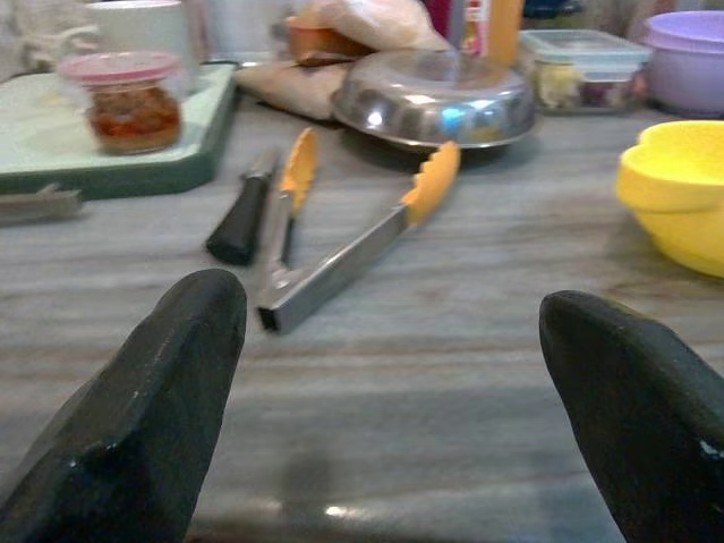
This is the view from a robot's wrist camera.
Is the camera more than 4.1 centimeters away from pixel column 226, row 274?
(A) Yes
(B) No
(A)

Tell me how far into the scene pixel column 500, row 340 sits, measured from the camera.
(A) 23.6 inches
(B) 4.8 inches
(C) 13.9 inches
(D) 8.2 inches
(D)

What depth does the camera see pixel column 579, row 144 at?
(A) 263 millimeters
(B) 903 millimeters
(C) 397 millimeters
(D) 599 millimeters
(C)

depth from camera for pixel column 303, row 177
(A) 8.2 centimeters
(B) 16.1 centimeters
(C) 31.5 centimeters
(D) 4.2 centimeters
(C)

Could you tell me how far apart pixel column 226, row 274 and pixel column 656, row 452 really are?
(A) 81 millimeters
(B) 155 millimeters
(A)

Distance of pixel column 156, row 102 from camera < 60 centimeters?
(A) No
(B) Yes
(B)

